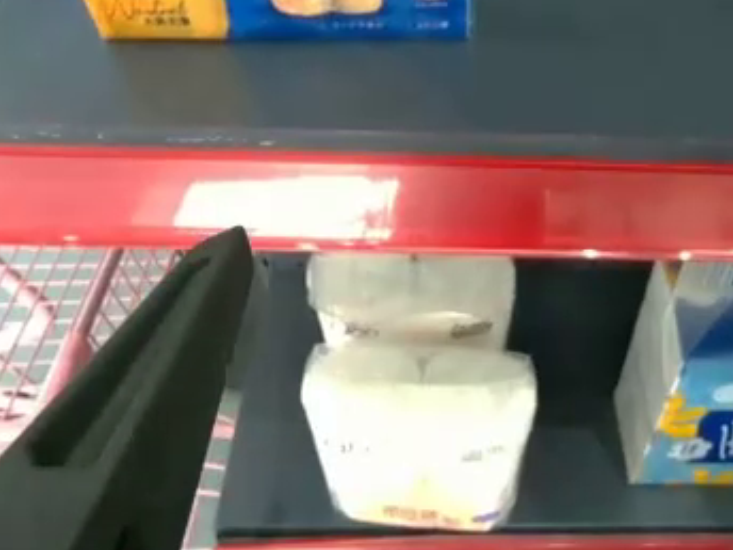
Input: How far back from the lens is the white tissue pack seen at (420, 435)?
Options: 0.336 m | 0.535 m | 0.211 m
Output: 0.535 m
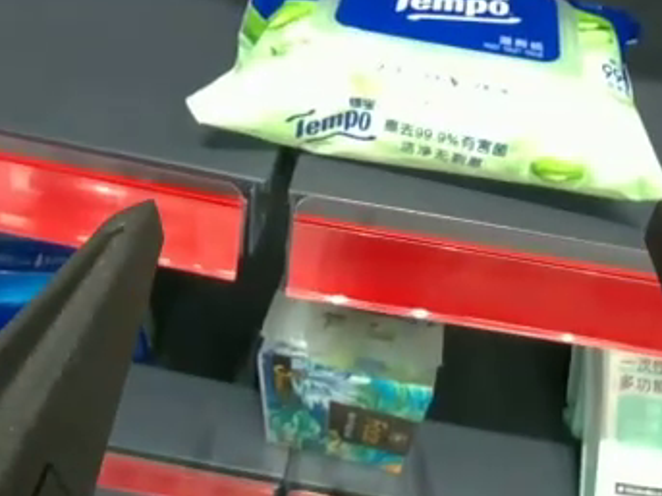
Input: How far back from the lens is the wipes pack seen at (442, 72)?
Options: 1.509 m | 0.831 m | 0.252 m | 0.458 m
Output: 0.252 m
